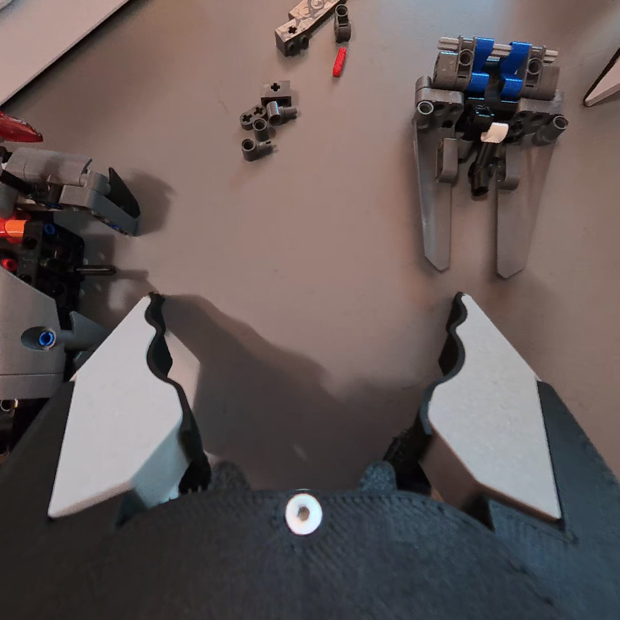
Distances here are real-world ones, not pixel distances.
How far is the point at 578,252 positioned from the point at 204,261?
18.8cm

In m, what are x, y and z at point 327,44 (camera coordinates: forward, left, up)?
(0.167, -0.010, 0.151)

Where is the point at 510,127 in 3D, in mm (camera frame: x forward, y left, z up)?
(142, -96, 87)

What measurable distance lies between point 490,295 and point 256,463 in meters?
0.137

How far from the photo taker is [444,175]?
14.3 cm

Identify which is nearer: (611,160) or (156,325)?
(156,325)

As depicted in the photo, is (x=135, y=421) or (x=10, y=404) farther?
(x=10, y=404)

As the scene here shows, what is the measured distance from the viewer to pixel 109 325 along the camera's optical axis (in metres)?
0.140

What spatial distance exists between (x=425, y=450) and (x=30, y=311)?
13.0 cm

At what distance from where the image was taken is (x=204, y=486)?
0.419 ft

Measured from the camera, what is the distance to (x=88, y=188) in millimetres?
119

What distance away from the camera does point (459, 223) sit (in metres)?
0.150

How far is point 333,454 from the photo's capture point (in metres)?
0.132

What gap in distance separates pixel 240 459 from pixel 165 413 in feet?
0.246

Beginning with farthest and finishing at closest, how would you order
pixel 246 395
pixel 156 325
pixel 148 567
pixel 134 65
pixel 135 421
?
pixel 134 65 > pixel 246 395 > pixel 156 325 > pixel 135 421 > pixel 148 567

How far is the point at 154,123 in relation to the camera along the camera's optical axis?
0.158m

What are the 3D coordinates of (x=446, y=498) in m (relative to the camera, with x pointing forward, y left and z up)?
(0.064, -0.031, -0.042)

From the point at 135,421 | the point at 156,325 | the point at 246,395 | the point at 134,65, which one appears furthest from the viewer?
the point at 134,65

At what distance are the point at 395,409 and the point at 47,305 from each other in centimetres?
14.5

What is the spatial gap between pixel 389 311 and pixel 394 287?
12 mm

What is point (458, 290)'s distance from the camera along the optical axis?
0.474 ft

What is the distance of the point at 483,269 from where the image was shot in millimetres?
146
